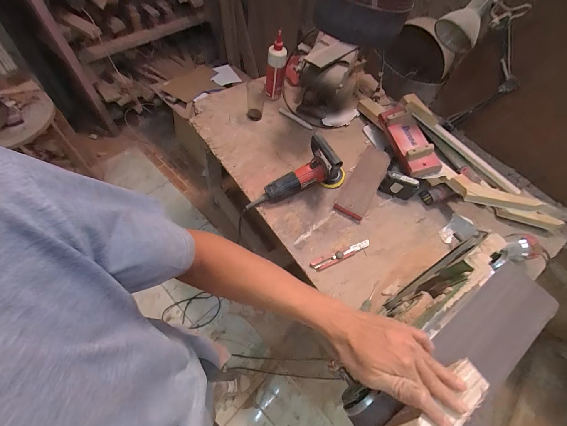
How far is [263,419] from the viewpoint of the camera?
1.12 metres

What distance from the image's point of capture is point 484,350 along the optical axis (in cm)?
41.4

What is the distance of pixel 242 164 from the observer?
0.88 metres

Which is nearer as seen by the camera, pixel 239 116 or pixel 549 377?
pixel 239 116

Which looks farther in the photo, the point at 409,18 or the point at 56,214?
the point at 409,18

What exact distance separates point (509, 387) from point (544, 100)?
119.6 cm

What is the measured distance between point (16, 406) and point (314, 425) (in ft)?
4.16

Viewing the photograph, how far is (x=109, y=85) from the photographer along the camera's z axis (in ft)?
4.87

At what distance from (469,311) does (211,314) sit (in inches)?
44.65

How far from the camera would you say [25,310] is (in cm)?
16.3

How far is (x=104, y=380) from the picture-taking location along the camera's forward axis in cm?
20.7

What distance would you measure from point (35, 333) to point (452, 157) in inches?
45.14

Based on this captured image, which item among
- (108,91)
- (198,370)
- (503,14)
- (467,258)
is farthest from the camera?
(108,91)

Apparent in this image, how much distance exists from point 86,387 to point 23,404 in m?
0.04

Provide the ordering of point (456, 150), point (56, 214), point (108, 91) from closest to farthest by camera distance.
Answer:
point (56, 214)
point (456, 150)
point (108, 91)

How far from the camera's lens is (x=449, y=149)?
3.169 ft

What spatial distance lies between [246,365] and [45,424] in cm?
116.6

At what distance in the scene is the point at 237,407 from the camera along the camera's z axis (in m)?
1.13

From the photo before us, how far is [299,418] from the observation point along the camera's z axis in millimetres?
1128

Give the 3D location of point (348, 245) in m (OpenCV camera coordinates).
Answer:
(0.187, 0.093, 0.776)

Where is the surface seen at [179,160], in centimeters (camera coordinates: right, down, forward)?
(-65.2, -32.9, 167.6)

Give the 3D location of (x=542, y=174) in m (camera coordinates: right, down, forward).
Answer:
(0.910, -0.134, 0.941)

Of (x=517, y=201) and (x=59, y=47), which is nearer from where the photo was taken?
(x=517, y=201)
